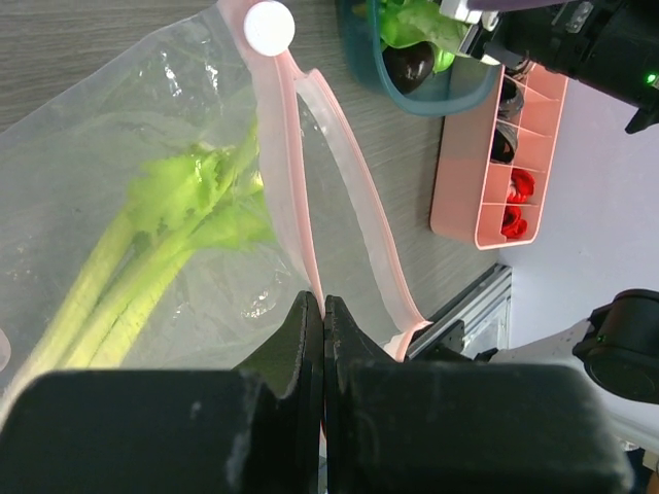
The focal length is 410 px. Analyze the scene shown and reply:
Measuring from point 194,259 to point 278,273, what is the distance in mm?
85

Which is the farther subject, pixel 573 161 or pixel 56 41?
pixel 573 161

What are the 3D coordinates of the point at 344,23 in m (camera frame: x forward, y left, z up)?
(0.412, -0.014, 0.232)

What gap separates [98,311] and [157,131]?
0.482 ft

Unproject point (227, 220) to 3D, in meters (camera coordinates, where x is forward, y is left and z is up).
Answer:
(0.344, 0.088, 0.024)

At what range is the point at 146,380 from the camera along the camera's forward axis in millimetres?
33

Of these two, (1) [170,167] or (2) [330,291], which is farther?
(2) [330,291]

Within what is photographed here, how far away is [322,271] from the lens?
0.484 m

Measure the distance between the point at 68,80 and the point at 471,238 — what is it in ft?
1.590

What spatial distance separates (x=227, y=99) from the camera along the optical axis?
1.111ft

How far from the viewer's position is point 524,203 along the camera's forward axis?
2.278ft

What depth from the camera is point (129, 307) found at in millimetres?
319

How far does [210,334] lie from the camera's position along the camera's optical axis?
1.239 feet

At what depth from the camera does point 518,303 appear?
2.957 ft

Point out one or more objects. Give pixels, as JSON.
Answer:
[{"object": "white slider", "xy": [270, 25]}, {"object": "pink zipper", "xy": [285, 175]}]

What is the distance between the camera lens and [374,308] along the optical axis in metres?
0.555

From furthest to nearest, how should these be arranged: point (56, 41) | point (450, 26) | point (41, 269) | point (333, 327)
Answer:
1. point (450, 26)
2. point (41, 269)
3. point (56, 41)
4. point (333, 327)

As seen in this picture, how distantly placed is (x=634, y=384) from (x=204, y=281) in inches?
15.83
